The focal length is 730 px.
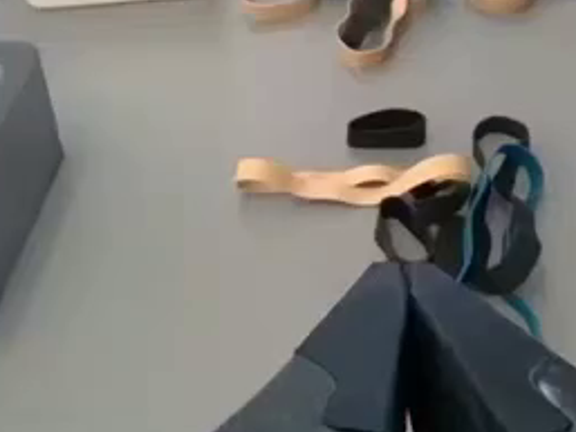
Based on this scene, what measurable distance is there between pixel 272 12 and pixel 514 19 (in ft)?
0.676

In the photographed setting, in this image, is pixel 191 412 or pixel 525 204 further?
pixel 525 204

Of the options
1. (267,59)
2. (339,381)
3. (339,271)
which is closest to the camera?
(339,381)

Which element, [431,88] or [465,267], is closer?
[465,267]

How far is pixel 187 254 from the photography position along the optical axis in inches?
17.86

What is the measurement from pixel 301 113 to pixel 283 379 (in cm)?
47.2

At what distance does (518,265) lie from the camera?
0.406m

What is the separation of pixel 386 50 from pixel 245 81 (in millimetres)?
114

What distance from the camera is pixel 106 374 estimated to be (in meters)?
0.403

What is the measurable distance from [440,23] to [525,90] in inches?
4.28

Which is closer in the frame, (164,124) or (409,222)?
(409,222)

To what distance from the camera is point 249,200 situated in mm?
480

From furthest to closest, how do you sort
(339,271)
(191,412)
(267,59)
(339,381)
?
(267,59) → (339,271) → (191,412) → (339,381)

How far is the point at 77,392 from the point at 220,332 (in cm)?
8.1

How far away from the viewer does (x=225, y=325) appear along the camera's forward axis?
1.367ft

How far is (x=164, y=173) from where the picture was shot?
504 millimetres

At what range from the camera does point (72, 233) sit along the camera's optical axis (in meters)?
0.474

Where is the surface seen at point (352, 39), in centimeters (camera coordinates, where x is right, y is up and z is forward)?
(5.3, 14.4, 58.2)

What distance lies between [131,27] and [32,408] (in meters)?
0.353

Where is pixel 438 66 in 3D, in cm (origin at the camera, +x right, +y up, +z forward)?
(11.9, 11.9, 56.0)

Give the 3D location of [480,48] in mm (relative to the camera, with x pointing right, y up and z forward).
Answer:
(156, 136, 569)

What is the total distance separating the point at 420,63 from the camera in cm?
56.2

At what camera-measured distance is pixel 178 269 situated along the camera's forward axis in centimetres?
44.6
